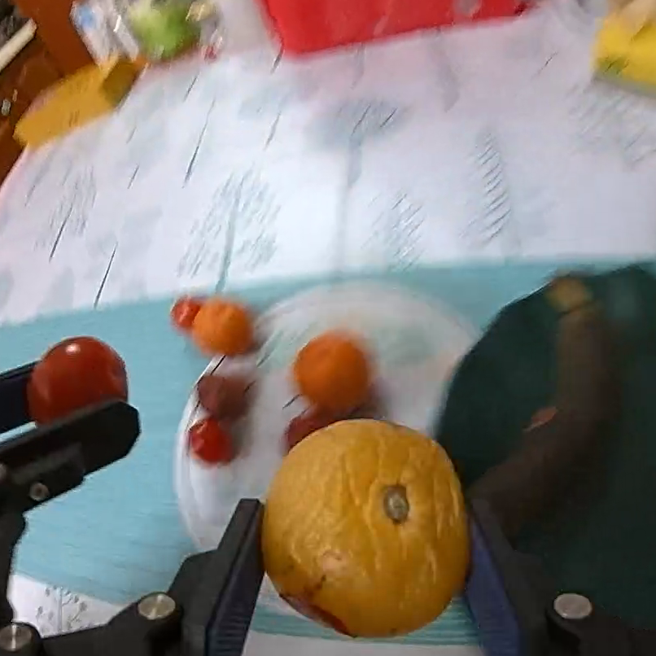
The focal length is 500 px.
A gripper closing on the small yellow citrus at x=362, y=524 needs an opening of about 0.04 m.
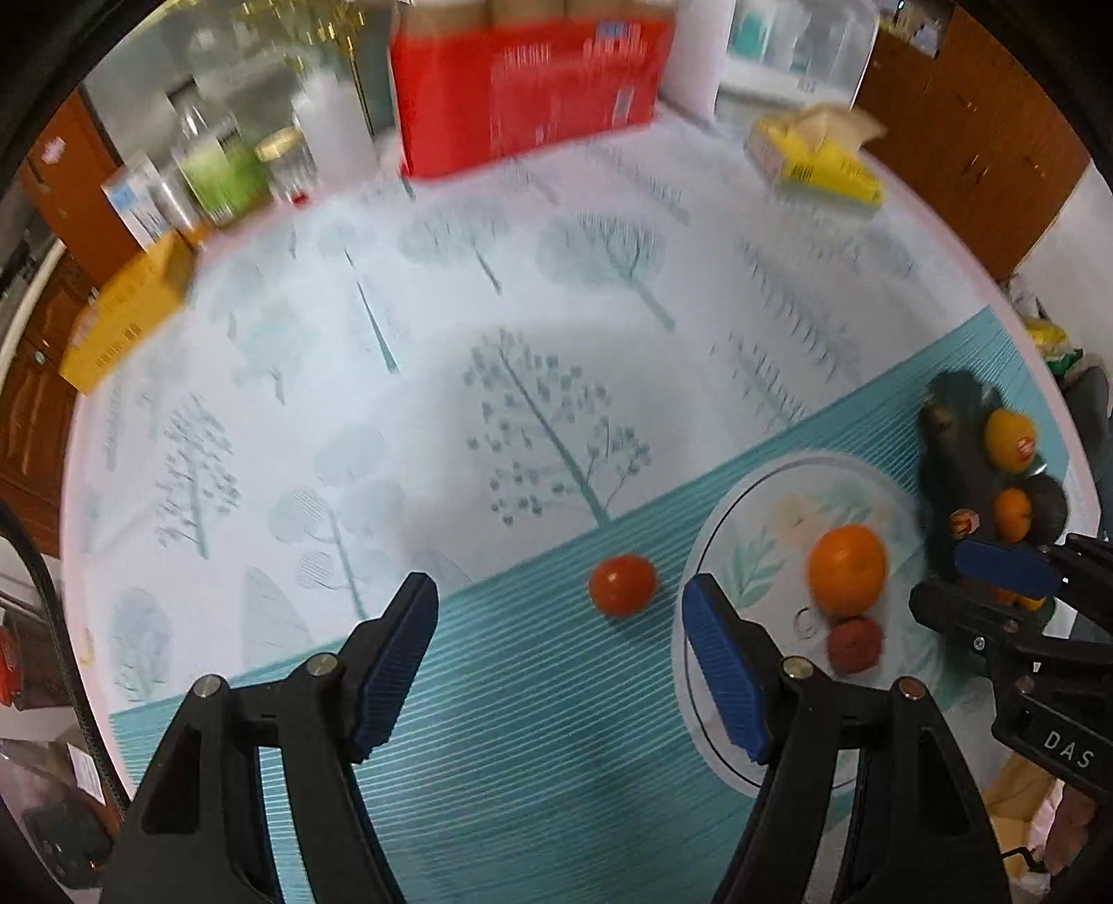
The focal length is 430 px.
A gripper closing on the small red tomato at x=624, y=582 needs an opening of about 0.03 m.
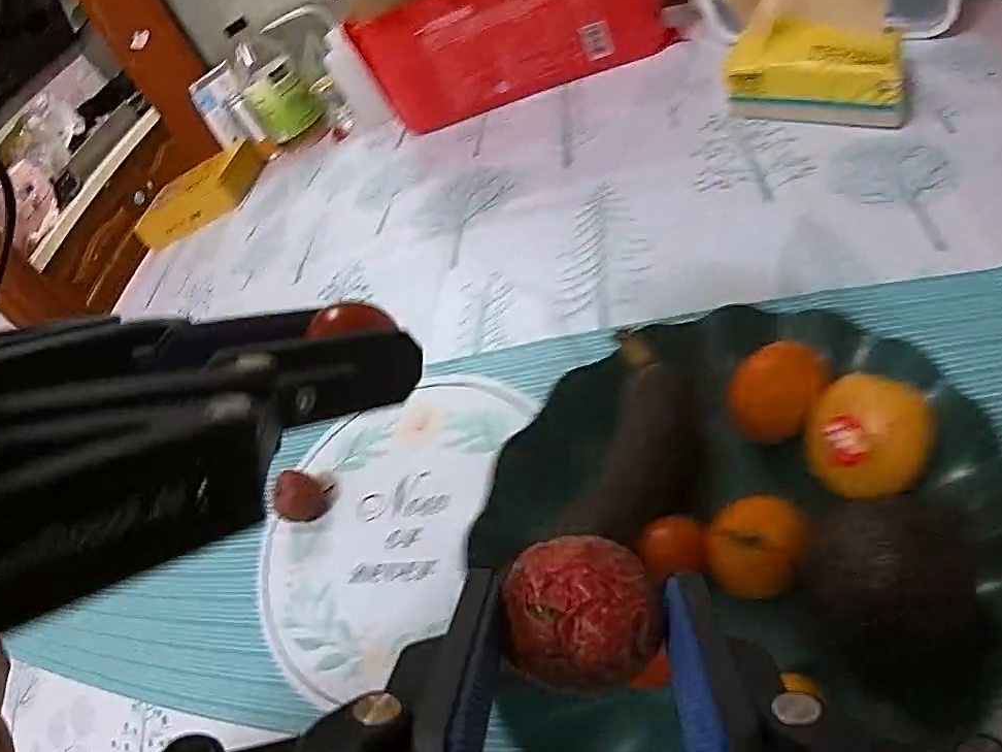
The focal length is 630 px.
A gripper closing on the reddish round fruit at x=582, y=610 needs an opening of about 0.03 m.
